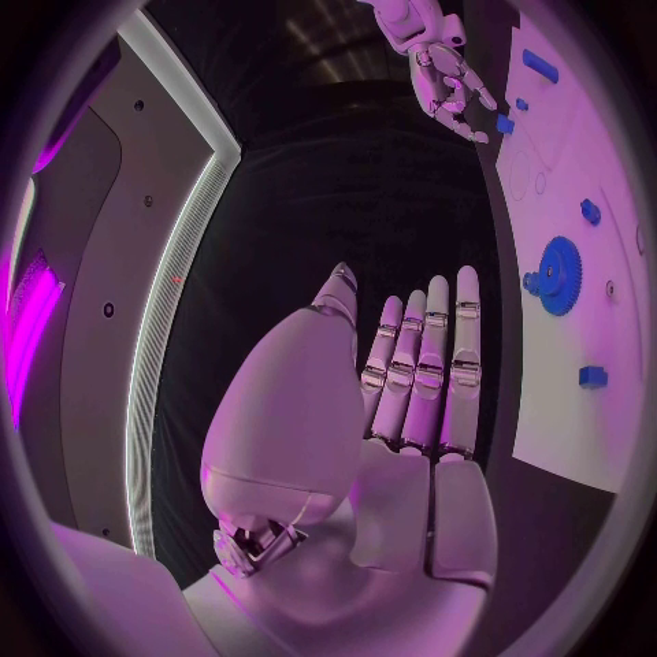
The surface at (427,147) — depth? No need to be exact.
~78 cm
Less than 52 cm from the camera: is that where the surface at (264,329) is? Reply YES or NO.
NO
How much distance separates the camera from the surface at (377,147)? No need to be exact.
~87 cm
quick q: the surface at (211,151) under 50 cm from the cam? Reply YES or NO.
NO
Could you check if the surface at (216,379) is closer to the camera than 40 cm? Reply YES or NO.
NO
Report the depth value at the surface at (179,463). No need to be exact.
~69 cm
